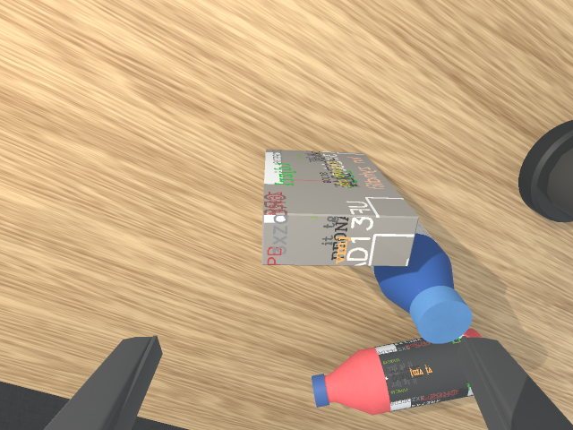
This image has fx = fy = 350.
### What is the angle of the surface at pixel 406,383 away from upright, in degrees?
about 55 degrees

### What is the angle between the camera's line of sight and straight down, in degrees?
about 25 degrees

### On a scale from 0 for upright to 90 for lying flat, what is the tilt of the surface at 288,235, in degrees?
about 90 degrees

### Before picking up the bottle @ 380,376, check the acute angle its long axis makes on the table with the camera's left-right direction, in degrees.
about 11 degrees

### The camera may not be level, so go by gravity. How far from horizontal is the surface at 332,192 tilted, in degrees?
about 90 degrees

